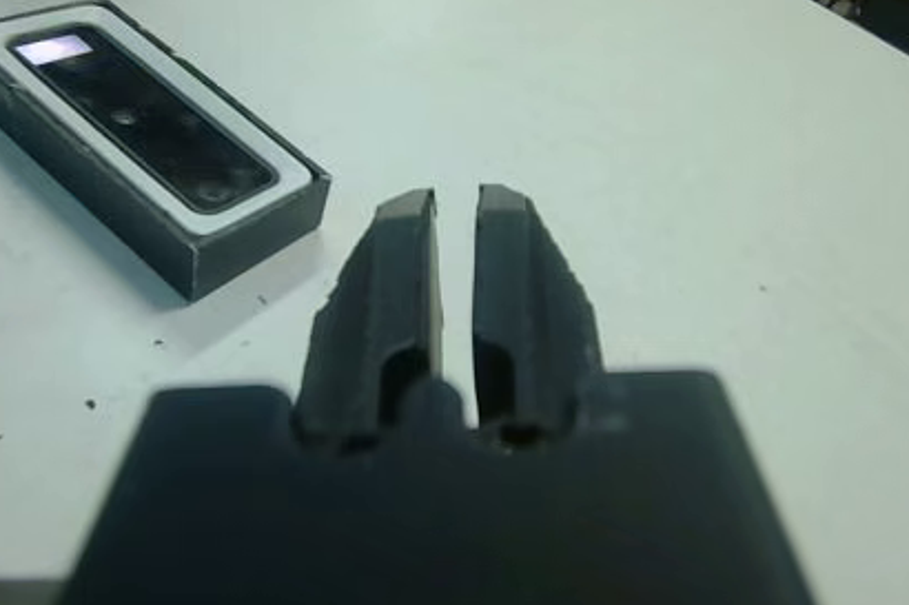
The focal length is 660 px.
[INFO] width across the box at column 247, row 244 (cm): 5
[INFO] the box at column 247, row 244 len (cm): 11
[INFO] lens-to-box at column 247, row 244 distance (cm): 18
